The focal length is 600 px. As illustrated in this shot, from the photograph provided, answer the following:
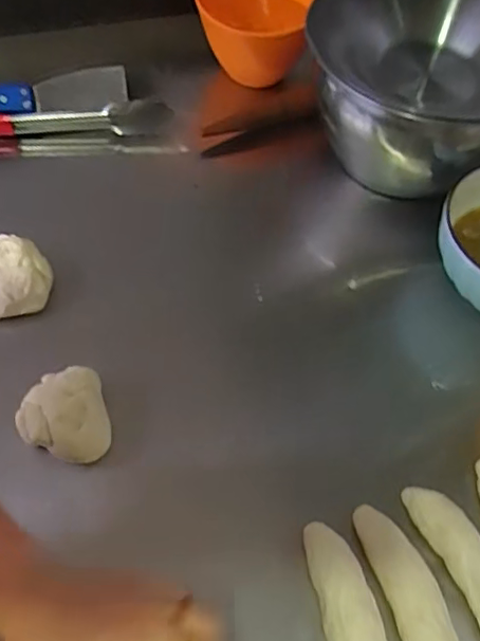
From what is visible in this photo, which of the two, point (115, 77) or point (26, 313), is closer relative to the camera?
point (26, 313)

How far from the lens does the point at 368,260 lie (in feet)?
2.586

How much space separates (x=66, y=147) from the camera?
73.6cm

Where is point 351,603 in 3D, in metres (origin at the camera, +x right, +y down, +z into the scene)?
(0.081, 0.205, 0.417)

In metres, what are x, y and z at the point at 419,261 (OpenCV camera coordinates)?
(0.224, -0.072, 0.758)

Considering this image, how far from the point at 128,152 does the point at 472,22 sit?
0.407 metres

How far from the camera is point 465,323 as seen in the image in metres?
0.741

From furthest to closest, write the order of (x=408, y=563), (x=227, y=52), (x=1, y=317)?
(x=227, y=52) → (x=1, y=317) → (x=408, y=563)

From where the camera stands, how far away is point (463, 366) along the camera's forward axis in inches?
29.01

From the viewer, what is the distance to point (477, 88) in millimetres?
649

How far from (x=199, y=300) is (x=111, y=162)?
21.4 centimetres

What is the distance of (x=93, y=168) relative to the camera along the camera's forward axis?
29.80 inches

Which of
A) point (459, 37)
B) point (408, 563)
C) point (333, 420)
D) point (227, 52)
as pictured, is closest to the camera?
point (408, 563)

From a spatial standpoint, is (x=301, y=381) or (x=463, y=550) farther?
(x=301, y=381)

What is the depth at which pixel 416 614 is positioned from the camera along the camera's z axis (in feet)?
1.353

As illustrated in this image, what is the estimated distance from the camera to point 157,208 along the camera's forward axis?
2.609 feet

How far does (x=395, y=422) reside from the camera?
80.3 cm

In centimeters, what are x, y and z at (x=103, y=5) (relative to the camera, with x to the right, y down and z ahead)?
(-18.8, -43.0, 88.1)

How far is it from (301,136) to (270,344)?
27.8cm

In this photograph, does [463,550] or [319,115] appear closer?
[463,550]

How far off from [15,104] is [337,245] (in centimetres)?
41.3

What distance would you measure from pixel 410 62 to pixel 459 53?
0.051m

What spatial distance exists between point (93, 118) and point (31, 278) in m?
0.245
